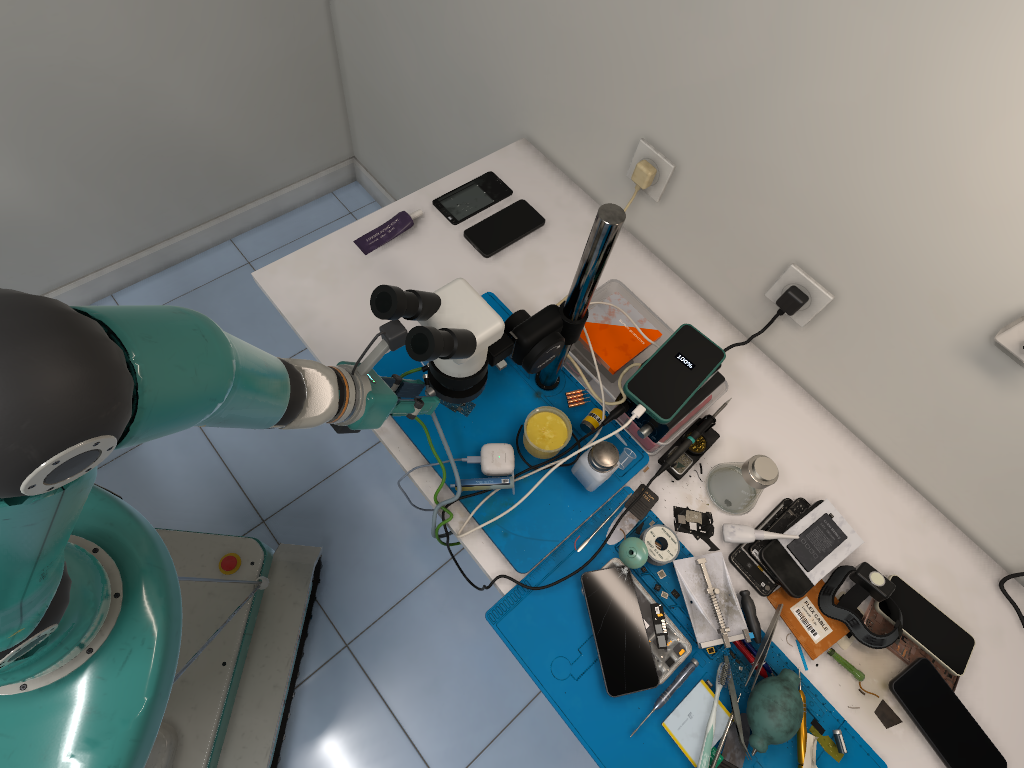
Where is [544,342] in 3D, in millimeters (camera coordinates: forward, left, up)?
(725, -43, 55)

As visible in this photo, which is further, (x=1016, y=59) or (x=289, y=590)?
(x=289, y=590)

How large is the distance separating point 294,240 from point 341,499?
96.4 cm

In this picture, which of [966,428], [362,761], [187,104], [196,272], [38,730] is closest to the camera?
[38,730]

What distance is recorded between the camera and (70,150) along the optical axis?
1.384m

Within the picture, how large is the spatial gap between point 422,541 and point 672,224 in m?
1.046

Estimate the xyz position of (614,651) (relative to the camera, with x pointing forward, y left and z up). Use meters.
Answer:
(0.747, -0.140, -0.366)

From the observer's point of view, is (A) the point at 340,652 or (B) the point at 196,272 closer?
(A) the point at 340,652

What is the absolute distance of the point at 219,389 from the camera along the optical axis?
333 mm

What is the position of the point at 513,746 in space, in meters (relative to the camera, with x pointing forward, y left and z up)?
(1.331, -0.004, -0.884)

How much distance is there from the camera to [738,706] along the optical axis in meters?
0.733

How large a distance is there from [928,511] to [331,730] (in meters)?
1.341

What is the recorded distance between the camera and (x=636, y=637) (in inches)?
29.86

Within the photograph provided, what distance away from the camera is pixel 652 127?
0.942 metres

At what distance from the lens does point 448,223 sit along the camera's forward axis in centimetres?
107.4

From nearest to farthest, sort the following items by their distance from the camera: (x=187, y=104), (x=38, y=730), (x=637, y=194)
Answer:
(x=38, y=730), (x=637, y=194), (x=187, y=104)

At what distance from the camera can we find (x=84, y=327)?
0.249 metres

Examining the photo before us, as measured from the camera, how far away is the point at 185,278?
5.930 ft

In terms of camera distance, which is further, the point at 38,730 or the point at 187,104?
the point at 187,104

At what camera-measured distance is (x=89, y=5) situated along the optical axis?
1202 mm

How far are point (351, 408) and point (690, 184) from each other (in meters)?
0.706

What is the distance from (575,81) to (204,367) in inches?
37.00

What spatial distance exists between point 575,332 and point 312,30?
55.51 inches
